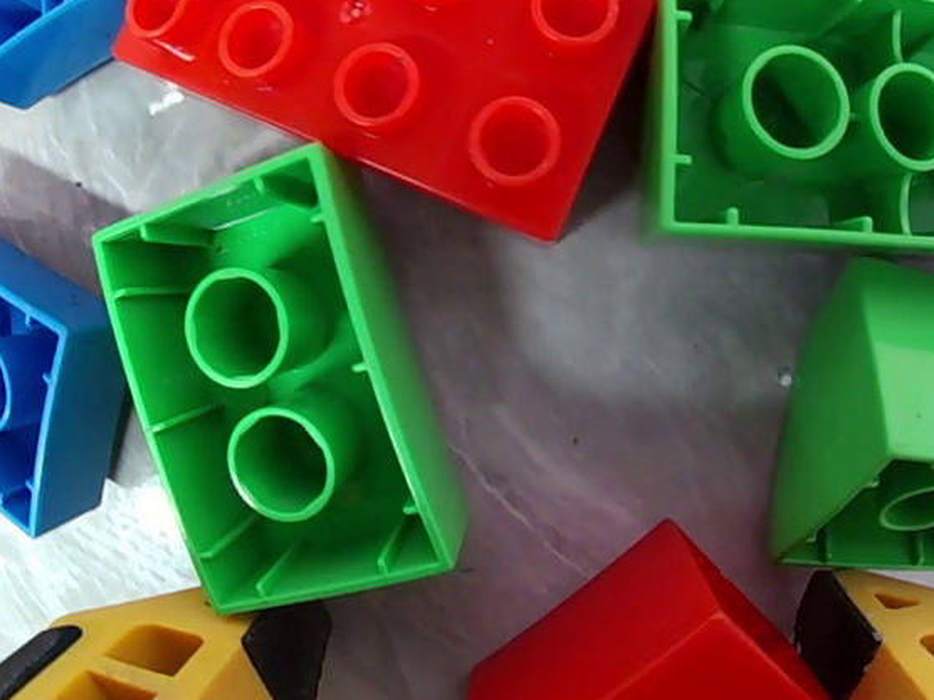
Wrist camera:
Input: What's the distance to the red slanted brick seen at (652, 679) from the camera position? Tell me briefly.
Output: The distance from the camera to the red slanted brick seen at (652, 679) is 6.4 cm.
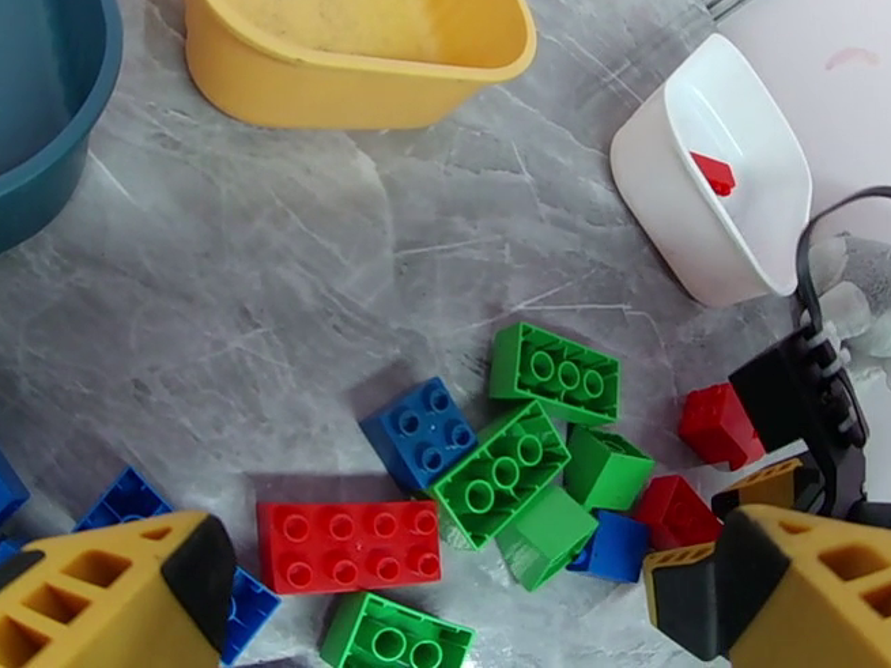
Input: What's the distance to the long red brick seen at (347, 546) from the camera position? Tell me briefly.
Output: The distance from the camera to the long red brick seen at (347, 546) is 17.2 cm.
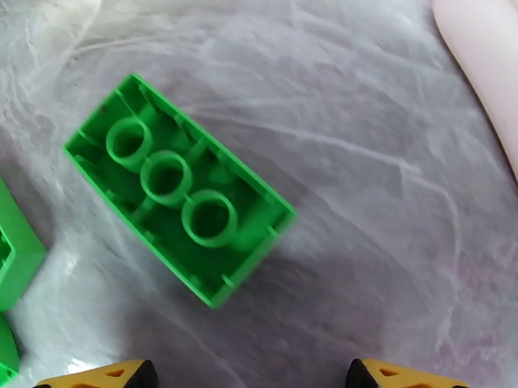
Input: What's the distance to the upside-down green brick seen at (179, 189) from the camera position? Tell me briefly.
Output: The distance from the camera to the upside-down green brick seen at (179, 189) is 7.7 cm.
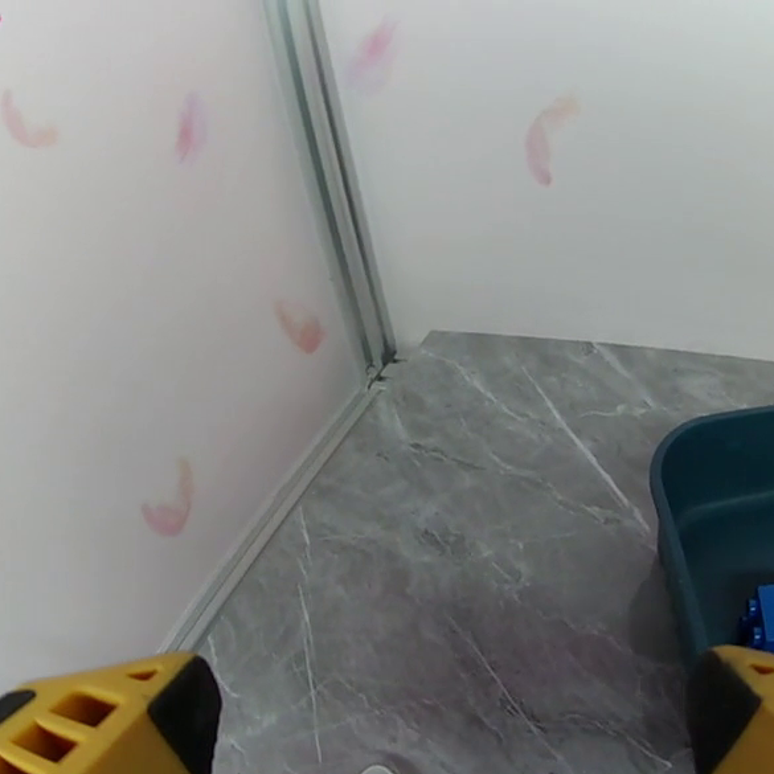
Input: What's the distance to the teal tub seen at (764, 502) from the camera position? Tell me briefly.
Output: The distance from the camera to the teal tub seen at (764, 502) is 30.2 cm.
